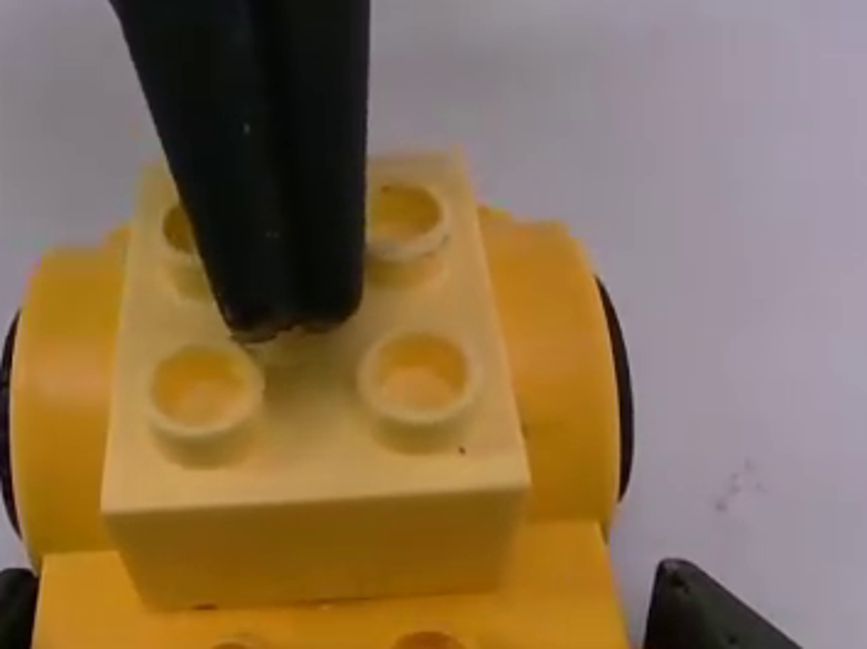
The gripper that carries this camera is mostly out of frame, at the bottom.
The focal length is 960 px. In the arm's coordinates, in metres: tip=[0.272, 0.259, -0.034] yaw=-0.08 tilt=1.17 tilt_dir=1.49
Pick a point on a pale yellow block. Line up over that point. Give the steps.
Pale yellow block: at (317, 537)
Where the gripper would land: (345, 620)
Error right in the picture ≈ -0.002 m
Error up in the picture ≈ -0.001 m
Picture right, in the arm's axes = (cos(yaw), sin(yaw)) = (cos(-0.08), sin(-0.08)) = (0.997, -0.080)
Picture up, in the arm's axes = (-sin(yaw), cos(yaw)) = (0.080, 0.997)
Move = error right · picture right + error up · picture up = -0.002 · (0.997, -0.080) + (-0.001) · (0.080, 0.997) = (-0.002, -0.001) m
Goal = tip + move = (0.272, 0.259) + (-0.002, -0.001) = (0.270, 0.258) m
Length of the move = √((-0.002)² + (-0.001)²) = 0.002 m
Lined up to begin with (within 0.02 m)? 0.002 < 0.02, so yes
